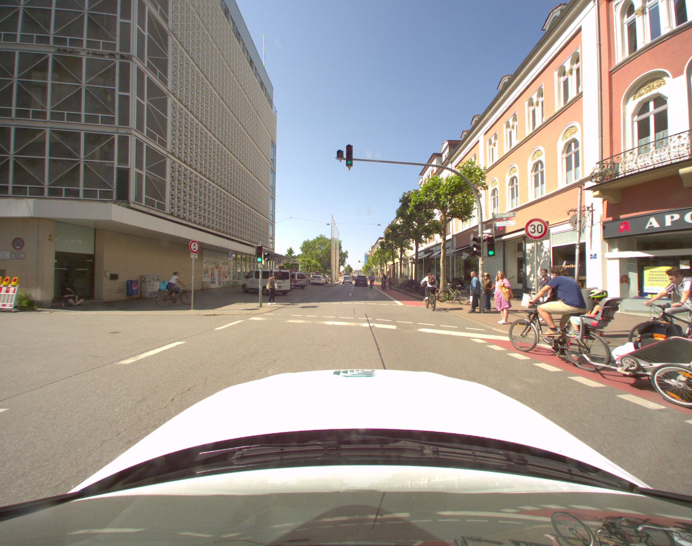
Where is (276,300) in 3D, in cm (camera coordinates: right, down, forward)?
(-467, 180, 1628)

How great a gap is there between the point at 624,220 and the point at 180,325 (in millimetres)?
16629

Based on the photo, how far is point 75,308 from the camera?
12.1 metres

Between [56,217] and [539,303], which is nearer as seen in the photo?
[539,303]

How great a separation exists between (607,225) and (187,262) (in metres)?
26.1

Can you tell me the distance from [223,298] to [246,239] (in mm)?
14955

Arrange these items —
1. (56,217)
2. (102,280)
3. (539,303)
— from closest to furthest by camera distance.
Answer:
(539,303)
(56,217)
(102,280)

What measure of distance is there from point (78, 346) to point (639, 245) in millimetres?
20601

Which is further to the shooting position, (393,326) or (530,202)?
(530,202)

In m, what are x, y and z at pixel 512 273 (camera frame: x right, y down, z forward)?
(11.23, 0.16, 17.93)

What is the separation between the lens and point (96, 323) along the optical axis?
867cm

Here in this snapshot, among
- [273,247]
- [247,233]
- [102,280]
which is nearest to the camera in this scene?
[102,280]

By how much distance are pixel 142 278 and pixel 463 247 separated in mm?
24878

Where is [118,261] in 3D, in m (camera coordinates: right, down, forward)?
(-13.43, -0.56, 14.97)

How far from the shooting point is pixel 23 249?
11.4m

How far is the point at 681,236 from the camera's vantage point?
33.9 feet

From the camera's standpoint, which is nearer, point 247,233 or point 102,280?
point 102,280

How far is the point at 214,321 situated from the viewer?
353 inches

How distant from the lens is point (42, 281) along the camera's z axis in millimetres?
11410

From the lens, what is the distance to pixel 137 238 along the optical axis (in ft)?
53.3

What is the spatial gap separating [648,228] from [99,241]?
81.5 feet

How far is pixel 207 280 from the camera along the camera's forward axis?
23.8 metres

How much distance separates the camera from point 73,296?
12388 mm
